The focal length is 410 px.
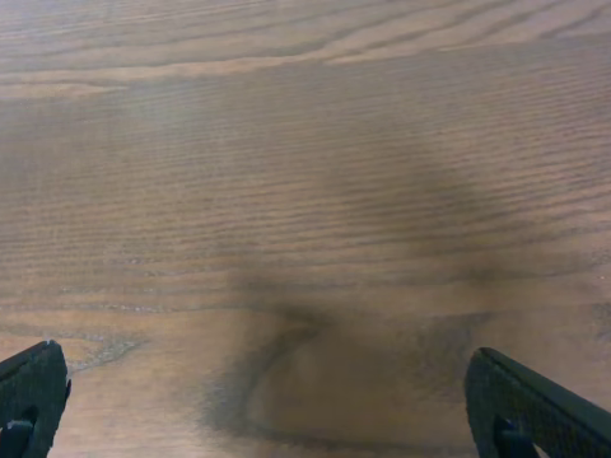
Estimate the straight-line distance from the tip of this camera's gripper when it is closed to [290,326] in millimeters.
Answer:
96

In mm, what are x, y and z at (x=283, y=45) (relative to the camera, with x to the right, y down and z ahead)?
(-16, -131, 292)

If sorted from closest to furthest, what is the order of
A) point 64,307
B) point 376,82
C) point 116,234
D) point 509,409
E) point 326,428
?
point 509,409
point 326,428
point 64,307
point 116,234
point 376,82

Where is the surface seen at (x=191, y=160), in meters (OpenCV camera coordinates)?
(-0.068, -0.041, 0.240)

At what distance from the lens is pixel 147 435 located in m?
0.166

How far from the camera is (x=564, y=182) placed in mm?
228

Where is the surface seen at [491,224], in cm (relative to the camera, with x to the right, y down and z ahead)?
(9.2, -0.2, 21.6)

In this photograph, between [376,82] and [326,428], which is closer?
[326,428]

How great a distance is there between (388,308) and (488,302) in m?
0.044

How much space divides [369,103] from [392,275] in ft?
0.379

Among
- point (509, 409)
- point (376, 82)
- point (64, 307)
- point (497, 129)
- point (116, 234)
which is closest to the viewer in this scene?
point (509, 409)

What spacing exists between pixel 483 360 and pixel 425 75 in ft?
0.728

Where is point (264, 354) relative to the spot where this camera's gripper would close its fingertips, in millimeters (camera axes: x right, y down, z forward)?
(-8, 21, 89)

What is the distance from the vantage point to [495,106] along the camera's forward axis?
25.7cm

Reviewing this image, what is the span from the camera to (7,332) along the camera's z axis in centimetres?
18.8

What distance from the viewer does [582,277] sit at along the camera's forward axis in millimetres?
201

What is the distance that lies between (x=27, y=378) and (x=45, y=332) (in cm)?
13.7

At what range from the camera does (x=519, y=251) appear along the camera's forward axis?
208mm

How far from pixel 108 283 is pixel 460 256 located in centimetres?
17.5

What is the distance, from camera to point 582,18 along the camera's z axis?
0.296m

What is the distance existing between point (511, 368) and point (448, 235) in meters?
0.132

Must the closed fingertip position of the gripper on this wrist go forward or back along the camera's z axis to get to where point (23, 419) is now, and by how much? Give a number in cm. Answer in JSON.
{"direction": "back", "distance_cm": 1.9}

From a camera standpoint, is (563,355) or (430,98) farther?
(430,98)

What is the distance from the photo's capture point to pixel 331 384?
6.97 inches

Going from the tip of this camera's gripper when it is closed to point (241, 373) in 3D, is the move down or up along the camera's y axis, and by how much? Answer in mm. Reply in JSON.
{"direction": "down", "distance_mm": 29}

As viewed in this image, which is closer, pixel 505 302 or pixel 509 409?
pixel 509 409

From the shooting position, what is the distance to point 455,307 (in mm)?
194
